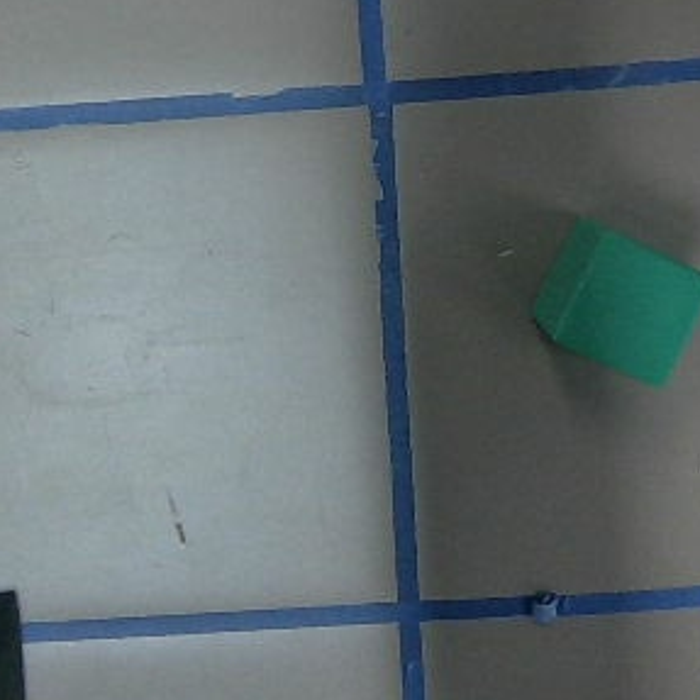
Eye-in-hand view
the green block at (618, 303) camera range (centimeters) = 44.9
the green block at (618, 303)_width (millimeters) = 62
